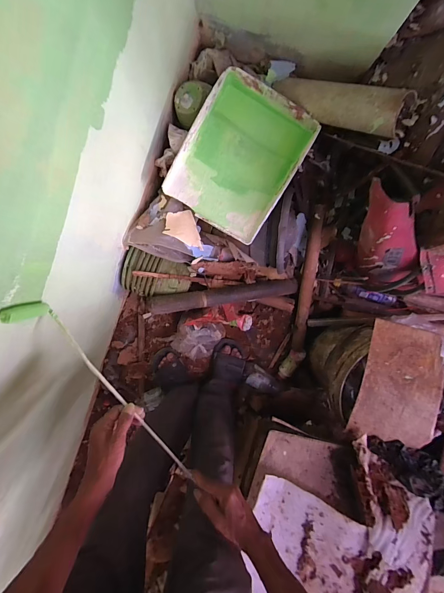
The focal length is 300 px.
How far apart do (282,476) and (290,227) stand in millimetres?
665

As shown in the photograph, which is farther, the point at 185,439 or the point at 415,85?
the point at 185,439

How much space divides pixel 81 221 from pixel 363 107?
2.115 ft

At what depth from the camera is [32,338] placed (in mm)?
552

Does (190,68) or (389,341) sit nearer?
(389,341)

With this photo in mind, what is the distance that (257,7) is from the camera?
2.297 ft

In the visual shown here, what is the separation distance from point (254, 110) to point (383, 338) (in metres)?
0.686

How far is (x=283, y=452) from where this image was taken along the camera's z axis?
77.3 cm

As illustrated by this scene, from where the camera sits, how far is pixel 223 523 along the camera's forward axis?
514mm

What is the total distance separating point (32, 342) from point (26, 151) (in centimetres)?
33.4

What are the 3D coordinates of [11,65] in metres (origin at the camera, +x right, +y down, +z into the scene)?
(-0.225, -0.246, 0.321)

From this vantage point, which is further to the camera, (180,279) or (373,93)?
(180,279)

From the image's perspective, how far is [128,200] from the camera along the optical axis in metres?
0.791

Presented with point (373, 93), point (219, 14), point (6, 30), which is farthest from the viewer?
point (219, 14)

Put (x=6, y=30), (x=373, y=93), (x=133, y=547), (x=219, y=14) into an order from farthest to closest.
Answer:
(x=219, y=14) → (x=373, y=93) → (x=133, y=547) → (x=6, y=30)

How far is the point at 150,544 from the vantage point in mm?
1071

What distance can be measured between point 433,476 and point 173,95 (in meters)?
1.176

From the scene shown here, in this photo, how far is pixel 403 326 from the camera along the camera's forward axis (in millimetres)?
779

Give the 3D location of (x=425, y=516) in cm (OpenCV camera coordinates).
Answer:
(48.8, 52.8, 72.4)

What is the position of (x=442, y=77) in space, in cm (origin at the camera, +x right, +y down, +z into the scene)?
(46.0, -45.6, 62.9)

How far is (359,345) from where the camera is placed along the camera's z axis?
32.03 inches

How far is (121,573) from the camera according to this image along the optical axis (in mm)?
484

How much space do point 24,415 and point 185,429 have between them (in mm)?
395
